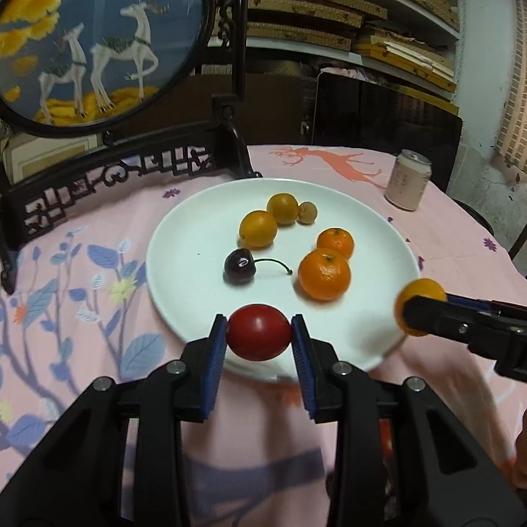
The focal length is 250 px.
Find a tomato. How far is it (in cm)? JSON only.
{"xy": [259, 333], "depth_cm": 10.7}
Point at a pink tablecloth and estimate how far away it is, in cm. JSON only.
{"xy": [63, 308], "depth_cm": 18.0}
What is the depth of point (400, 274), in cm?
21.8
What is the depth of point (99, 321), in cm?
17.8
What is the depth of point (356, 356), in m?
0.161
